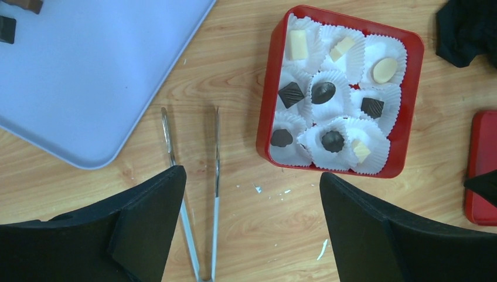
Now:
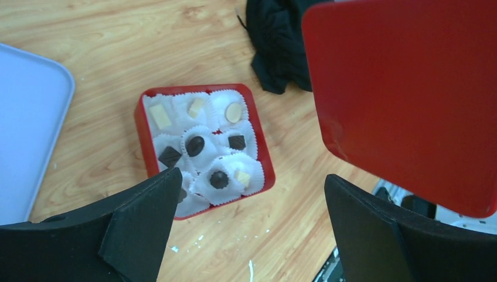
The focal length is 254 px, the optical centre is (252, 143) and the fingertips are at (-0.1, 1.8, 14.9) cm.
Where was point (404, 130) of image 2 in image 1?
out of view
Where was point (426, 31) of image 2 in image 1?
out of view
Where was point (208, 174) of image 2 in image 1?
[323, 130]
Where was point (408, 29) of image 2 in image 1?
out of view
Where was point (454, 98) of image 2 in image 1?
out of view
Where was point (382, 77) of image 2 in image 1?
out of view
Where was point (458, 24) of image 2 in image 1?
out of view
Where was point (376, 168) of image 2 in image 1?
out of view
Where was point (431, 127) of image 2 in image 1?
out of view
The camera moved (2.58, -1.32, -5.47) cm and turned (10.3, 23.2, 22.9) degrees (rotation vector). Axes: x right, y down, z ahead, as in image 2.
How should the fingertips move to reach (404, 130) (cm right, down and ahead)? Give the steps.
In image 1: out of view, so can't triangulate
Depth by eye ≈ 22.3 cm
Right of the camera = (x - centre x) × depth / focal length = (404 - 252) × 22.3 / 254 = 13.3 cm
Down from the camera = (y - centre y) × depth / focal length = (130 - 143) × 22.3 / 254 = -1.1 cm
Offset = (right, down, depth) - fingertips = (13.3, -1.1, 22.3) - (-0.1, 1.8, 14.9) = (13.4, -2.9, 7.4) cm
Between the fingers? no
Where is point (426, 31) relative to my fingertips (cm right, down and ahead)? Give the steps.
In image 1: out of view, so can't triangulate
Depth by eye ≈ 17.3 cm
Right of the camera ≈ 12.0 cm
Down from the camera ≈ -7.7 cm
Offset = (right, down, depth) - fingertips = (12.0, -7.7, 17.3) - (-0.1, 1.8, 14.9) = (12.1, -9.5, 2.4) cm
Between the fingers? no
